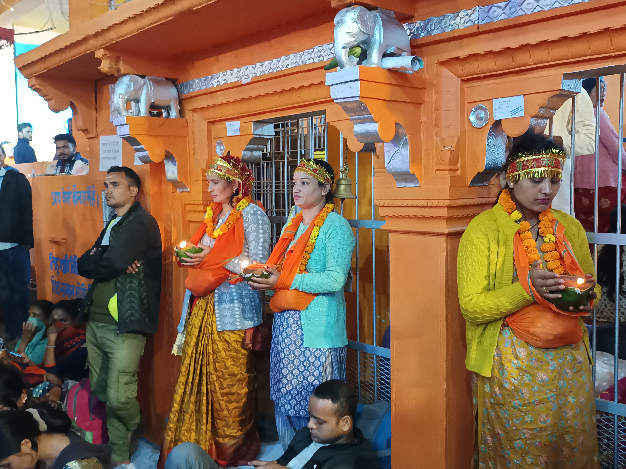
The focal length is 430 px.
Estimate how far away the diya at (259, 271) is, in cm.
212.0
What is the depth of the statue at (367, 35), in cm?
157.3
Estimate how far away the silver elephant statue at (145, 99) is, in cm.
250.3
